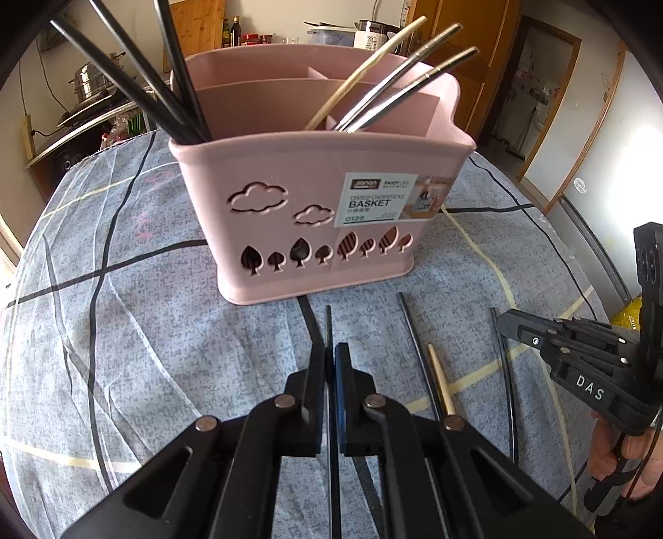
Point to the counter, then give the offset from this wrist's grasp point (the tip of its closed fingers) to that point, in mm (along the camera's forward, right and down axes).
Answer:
[124,331], offset (1, -140, -3)

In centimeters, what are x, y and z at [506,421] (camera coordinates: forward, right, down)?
(12.8, 12.5, 9.6)

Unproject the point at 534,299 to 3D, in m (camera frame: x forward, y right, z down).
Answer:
(0.188, 0.201, 0.014)

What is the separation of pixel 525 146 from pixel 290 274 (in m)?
4.202

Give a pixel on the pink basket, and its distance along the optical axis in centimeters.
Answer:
(314, 231), 13.0 centimeters

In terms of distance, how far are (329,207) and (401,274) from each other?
0.303 feet

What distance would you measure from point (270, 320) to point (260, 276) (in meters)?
0.028

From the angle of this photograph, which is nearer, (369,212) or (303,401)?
(303,401)

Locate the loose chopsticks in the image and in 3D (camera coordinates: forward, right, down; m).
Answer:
(423, 362), at (0.147, 0.060, 0.049)

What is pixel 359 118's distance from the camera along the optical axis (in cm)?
8.4

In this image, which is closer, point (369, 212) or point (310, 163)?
point (310, 163)

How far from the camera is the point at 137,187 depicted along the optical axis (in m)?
0.215

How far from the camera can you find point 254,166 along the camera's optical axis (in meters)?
0.087

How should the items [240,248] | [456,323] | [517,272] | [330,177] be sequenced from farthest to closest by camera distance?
[517,272] → [456,323] → [240,248] → [330,177]

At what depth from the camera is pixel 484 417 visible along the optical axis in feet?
0.425

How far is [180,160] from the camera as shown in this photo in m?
0.076

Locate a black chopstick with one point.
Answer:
(329, 331)

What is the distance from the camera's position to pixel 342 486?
4.11 inches

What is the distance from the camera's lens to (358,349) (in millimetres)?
149

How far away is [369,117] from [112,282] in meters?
0.208

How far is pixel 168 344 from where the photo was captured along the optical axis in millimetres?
134
